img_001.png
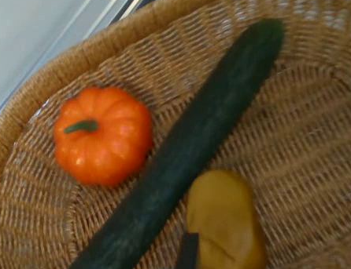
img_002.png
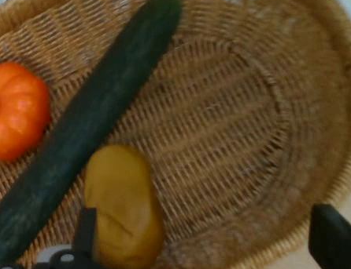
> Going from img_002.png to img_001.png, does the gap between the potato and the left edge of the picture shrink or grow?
grow
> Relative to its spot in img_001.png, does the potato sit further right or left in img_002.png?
left
